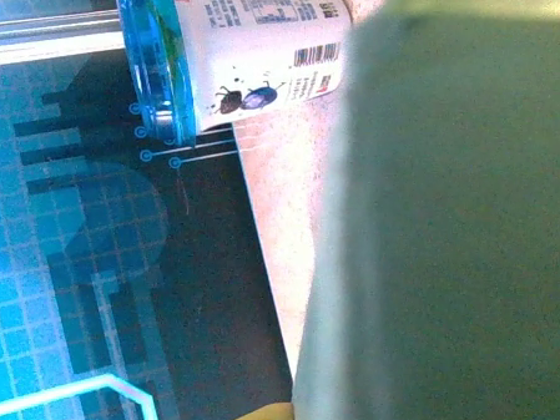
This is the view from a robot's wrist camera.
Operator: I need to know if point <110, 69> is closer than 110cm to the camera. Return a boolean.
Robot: true
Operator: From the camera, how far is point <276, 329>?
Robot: 74.9cm.
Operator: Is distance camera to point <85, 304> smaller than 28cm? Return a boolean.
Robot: false
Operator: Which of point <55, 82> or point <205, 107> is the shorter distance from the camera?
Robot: Closer: point <205, 107>
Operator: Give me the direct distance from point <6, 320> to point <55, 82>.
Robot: That's roughly 34.9cm.
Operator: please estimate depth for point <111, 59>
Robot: About 76.0cm.
